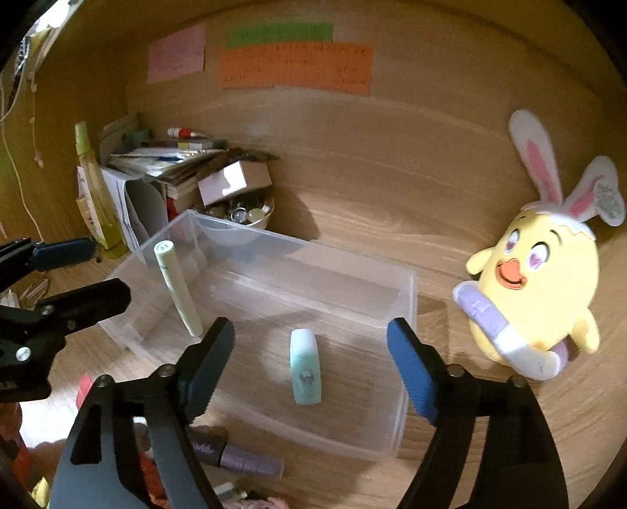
Operator: To pick up the small teal bottle, how wide is it across? Reply in plain English.
Robot: Edge to edge, the small teal bottle spans 1.0 in.
Operator: The pale green tube at column 176, row 288 is how far from the camera? Reply in plain English.
Robot: Judging by eye, the pale green tube at column 176, row 288 is 6.7 in from the camera.
Operator: Could you check which is nearer to the camera, the purple tube at column 243, row 462 or the small teal bottle? Reply in plain English.
Robot: From the camera's viewpoint, the closer of the purple tube at column 243, row 462 and the small teal bottle is the purple tube.
Operator: How distant is the pale green tube at column 176, row 288 from the small teal bottle at column 306, row 366? Reply in plain English.
Robot: As the crow flies, the small teal bottle to the pale green tube at column 176, row 288 is 4.9 in.
